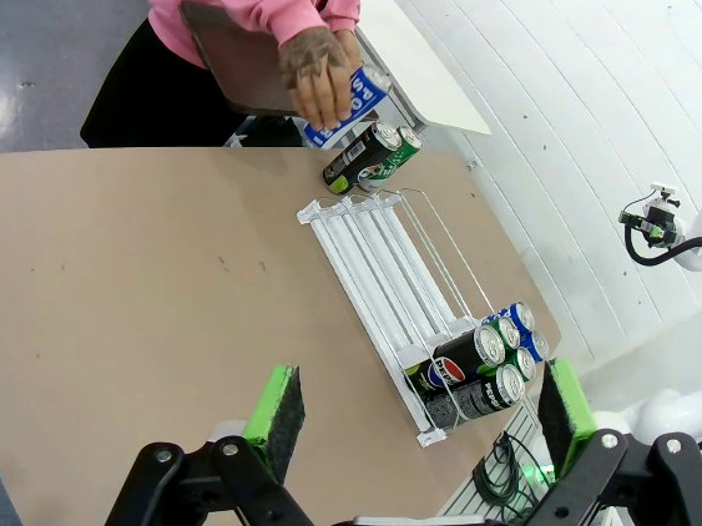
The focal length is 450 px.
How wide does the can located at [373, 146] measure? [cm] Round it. 5 cm.
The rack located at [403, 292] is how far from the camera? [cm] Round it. 71 cm.
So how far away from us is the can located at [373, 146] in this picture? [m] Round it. 0.67 m.
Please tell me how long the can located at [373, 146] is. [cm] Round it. 14 cm.
